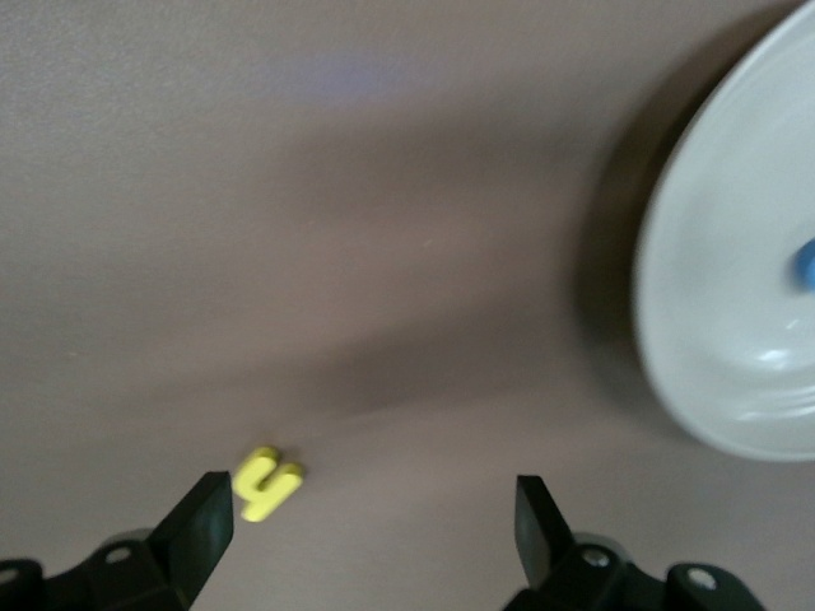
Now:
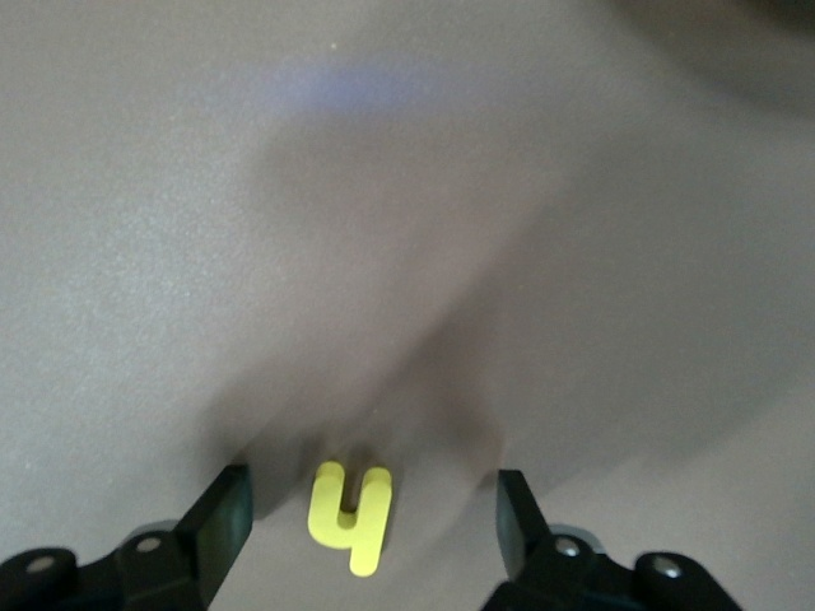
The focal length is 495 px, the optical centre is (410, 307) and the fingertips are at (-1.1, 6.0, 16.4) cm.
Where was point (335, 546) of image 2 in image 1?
[245, 498]
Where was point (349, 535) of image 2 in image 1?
[257, 496]
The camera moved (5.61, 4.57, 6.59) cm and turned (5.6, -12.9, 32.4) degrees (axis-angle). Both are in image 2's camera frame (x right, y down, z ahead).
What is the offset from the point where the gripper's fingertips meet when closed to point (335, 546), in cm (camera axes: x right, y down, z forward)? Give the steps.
Match in image 1: (245, 498)
Lens distortion: small
Corrected for the turn = (245, 498) rotated by (-5.6, 12.9, -32.4) degrees = (494, 579)
Disparity in x = 494 - 335 = 159 px
Pixels from centre = 494 - 410 = 84 px
Depth = (focal length · move right - pixels from centre · move ahead) / disparity = (495 · 5.61 - 84 · 6.59) / 159 = (2776.95 - 553.56) / 159 = 2223.39 / 159 = 14.0 cm
Right of the camera = (x - centre x) · depth / focal length = (335 - 410) · 14.0 / 495 = -2.1 cm
Down from the camera = (y - centre y) · depth / focal length = (546 - 307) · 14.0 / 495 = 6.8 cm
Offset = (right, down, depth) - fingertips = (-2.1, 6.8, 14.0) - (-1.1, 6.0, 16.4) = (-1.0, 0.8, -2.4) cm
Between the fingers? yes
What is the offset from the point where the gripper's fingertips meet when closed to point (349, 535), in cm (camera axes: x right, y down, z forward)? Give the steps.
Match in image 1: (257, 496)
Lens distortion: small
Corrected for the turn = (257, 496) rotated by (-5.6, 12.9, -32.4) degrees = (503, 572)
Disparity in x = 503 - 349 = 154 px
Pixels from centre = 503 - 410 = 93 px
Depth = (focal length · move right - pixels from centre · move ahead) / disparity = (495 · 5.61 - 93 · 6.59) / 154 = (2776.95 - 612.87) / 154 = 2164.08 / 154 = 14.1 cm
Right of the camera = (x - centre x) · depth / focal length = (349 - 410) · 14.1 / 495 = -1.7 cm
Down from the camera = (y - centre y) · depth / focal length = (535 - 307) · 14.1 / 495 = 6.5 cm
Offset = (right, down, depth) - fingertips = (-1.7, 6.5, 14.1) - (-1.1, 6.0, 16.4) = (-0.6, 0.5, -2.3) cm
Between the fingers? yes
